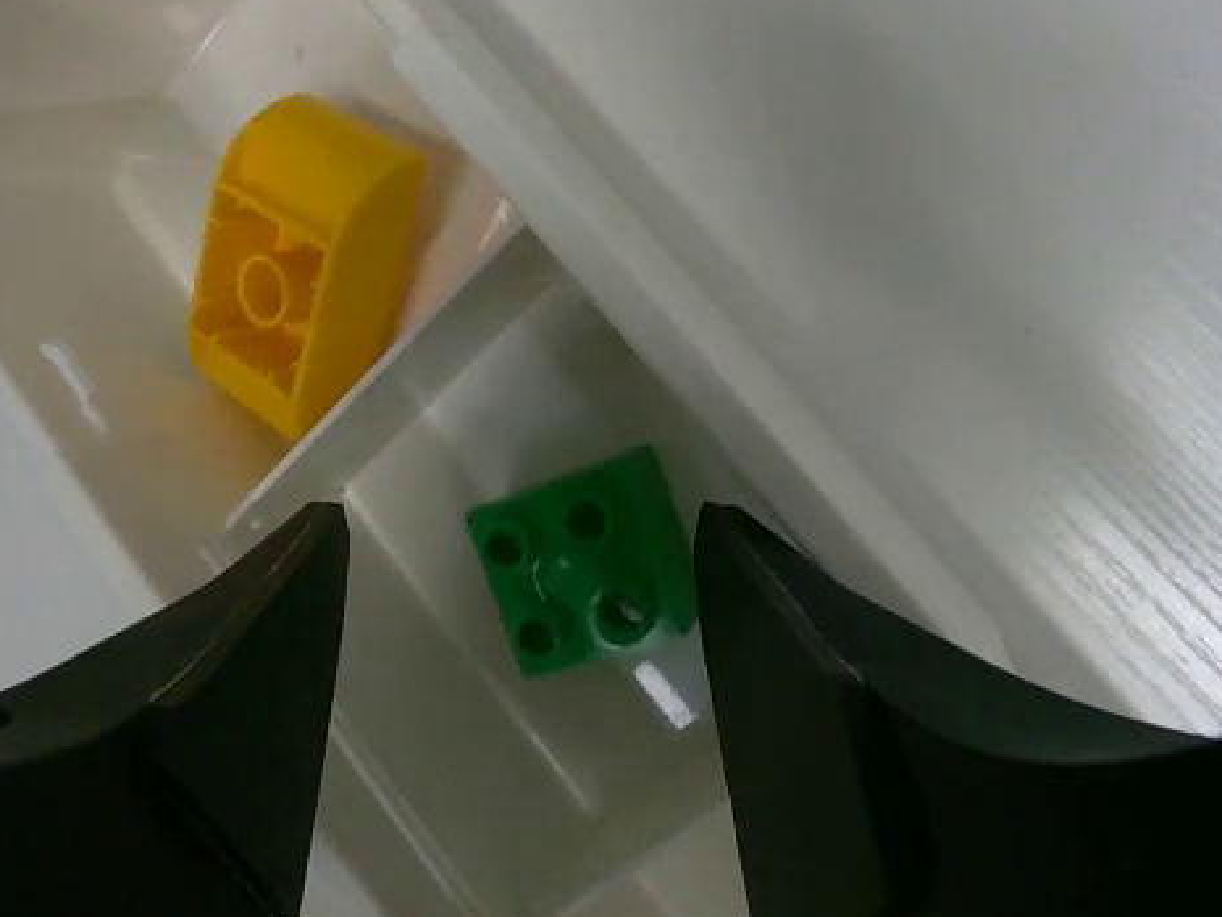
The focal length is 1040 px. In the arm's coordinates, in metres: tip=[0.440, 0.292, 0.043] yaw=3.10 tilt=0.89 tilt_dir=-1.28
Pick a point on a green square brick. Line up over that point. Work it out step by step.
Green square brick: pixel (582, 550)
Going straight down, the gripper lands at: (586, 499)
Gap right in the picture: about -0.001 m
Gap up in the picture: about -0.009 m
Picture right, in the arm's axes = (cos(yaw), sin(yaw)) = (cos(3.10), sin(3.10)) = (-0.999, 0.042)
Picture up, in the arm's axes = (-sin(yaw), cos(yaw)) = (-0.042, -0.999)
Move = gap right * picture right + gap up * picture up = -0.001 * (-0.999, 0.042) + (-0.009) * (-0.042, -0.999) = (0.001, 0.009) m
Goal = tip + move = (0.440, 0.292) + (0.001, 0.009) = (0.441, 0.301) m
Distance to move = sqrt(0.001^2 + 0.009^2) = 0.009 m
Already lined up (within 0.02 m)? 0.009 < 0.02, so yes
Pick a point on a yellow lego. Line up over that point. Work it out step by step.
Yellow lego: pixel (300, 279)
Going straight down, the gripper lands at: (586, 499)
Gap right in the picture: about -0.057 m
Gap up in the picture: about 0.039 m
Picture right, in the arm's axes = (cos(yaw), sin(yaw)) = (cos(3.10), sin(3.10)) = (-0.999, 0.042)
Picture up, in the arm's axes = (-sin(yaw), cos(yaw)) = (-0.042, -0.999)
Move = gap right * picture right + gap up * picture up = -0.057 * (-0.999, 0.042) + 0.039 * (-0.042, -0.999) = (0.055, -0.041) m
Goal = tip + move = (0.440, 0.292) + (0.055, -0.041) = (0.495, 0.251) m
Distance to move = sqrt(0.055^2 + (-0.041)^2) = 0.069 m
Already lined up (within 0.02 m)? 0.069 >= 0.02, so no
